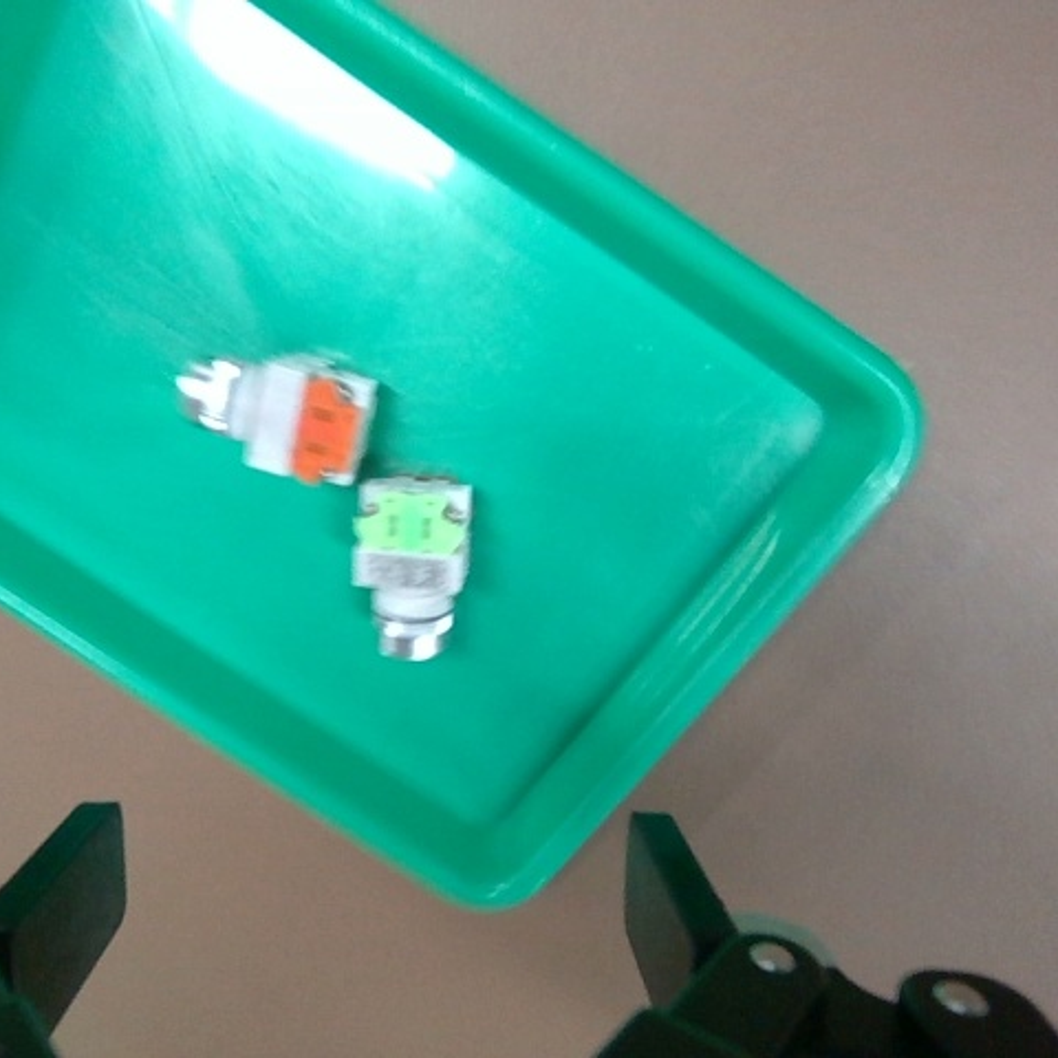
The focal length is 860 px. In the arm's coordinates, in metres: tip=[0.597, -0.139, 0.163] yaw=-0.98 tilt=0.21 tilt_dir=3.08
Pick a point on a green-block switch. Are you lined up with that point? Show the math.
Green-block switch: at (408, 552)
Going straight down, the gripper lands at: (453, 609)
Error right in the image: about -0.014 m
Error up in the image: about 0.024 m
Image right, in the arm's axes = (cos(yaw), sin(yaw)) = (cos(-0.98), sin(-0.98)) = (0.557, -0.830)
Image up, in the arm's axes = (-sin(yaw), cos(yaw)) = (0.830, 0.557)
Move = error right * image right + error up * image up = -0.014 * (0.557, -0.830) + 0.024 * (0.830, 0.557) = (0.012, 0.025) m
Target = tip + move = (0.597, -0.139) + (0.012, 0.025) = (0.609, -0.114) m
Length of the move = sqrt(0.012^2 + 0.025^2) = 0.028 m
Lined up (within 0.02 m)? 0.028 >= 0.02, so no
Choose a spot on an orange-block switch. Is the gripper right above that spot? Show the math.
Orange-block switch: at (287, 415)
Going straight down, the gripper lands at: (453, 609)
Error right in the image: about -0.054 m
Error up in the image: about 0.071 m
Image right, in the arm's axes = (cos(yaw), sin(yaw)) = (cos(-0.98), sin(-0.98)) = (0.557, -0.830)
Image up, in the arm's axes = (-sin(yaw), cos(yaw)) = (0.830, 0.557)
Move = error right * image right + error up * image up = -0.054 * (0.557, -0.830) + 0.071 * (0.830, 0.557) = (0.029, 0.084) m
Target = tip + move = (0.597, -0.139) + (0.029, 0.084) = (0.626, -0.055) m
Length of the move = sqrt(0.029^2 + 0.084^2) = 0.089 m
Lined up (within 0.02 m)? 0.089 >= 0.02, so no
